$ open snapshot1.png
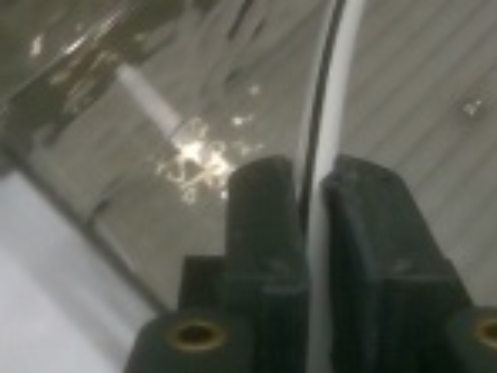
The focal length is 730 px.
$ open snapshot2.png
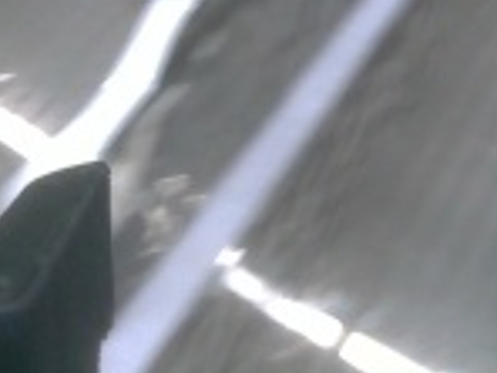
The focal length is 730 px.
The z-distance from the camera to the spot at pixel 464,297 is 237 mm.
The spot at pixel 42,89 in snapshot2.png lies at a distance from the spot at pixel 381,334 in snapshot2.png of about 159 mm.
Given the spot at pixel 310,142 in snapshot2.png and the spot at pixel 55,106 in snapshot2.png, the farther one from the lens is the spot at pixel 55,106 in snapshot2.png.
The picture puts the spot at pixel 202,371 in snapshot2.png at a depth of 170 mm.
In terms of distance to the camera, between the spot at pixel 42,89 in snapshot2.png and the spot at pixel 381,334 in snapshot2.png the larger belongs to the spot at pixel 42,89 in snapshot2.png.
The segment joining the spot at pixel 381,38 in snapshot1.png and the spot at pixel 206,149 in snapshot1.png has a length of 80 mm.
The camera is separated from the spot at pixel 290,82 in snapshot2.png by 274 mm.
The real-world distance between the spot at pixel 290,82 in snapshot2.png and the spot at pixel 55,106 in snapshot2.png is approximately 92 mm.
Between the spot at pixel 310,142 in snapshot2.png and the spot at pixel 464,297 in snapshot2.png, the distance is 90 mm.
